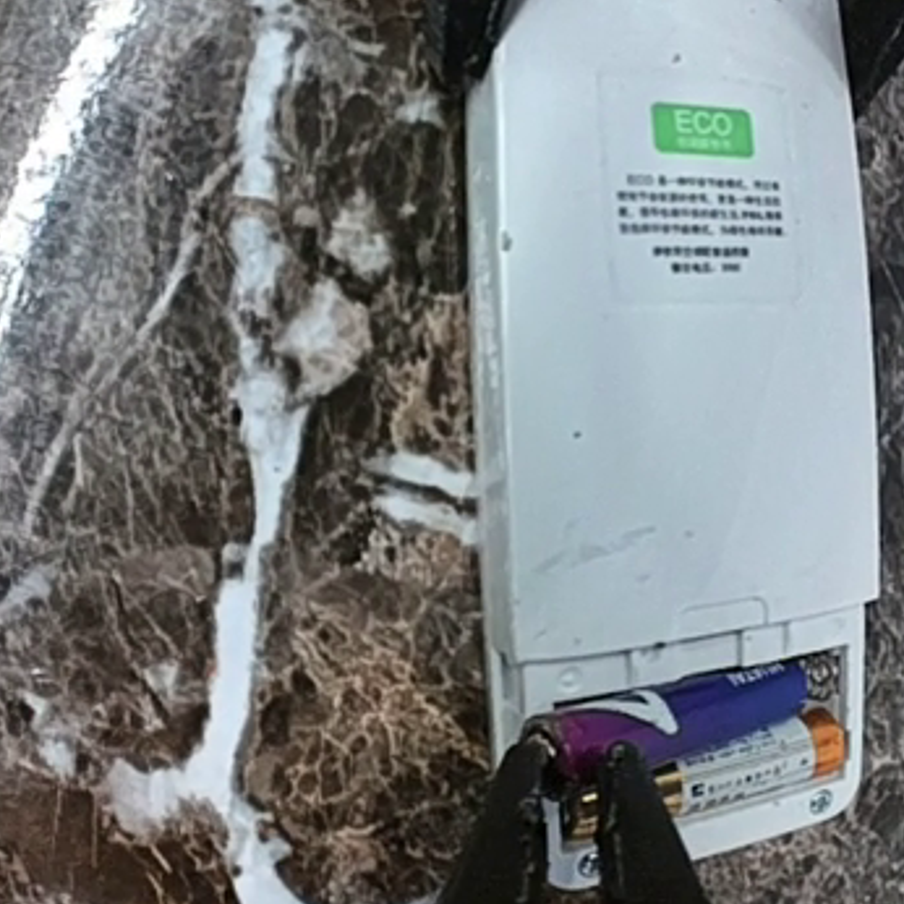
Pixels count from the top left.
Input: Left or right: which lateral move takes the gripper toward the purple cylindrical battery at (x=678, y=719)?
Output: right
Input: which way must the gold battery at (x=787, y=753) travel sideways to end up centred in the photo?
Output: left
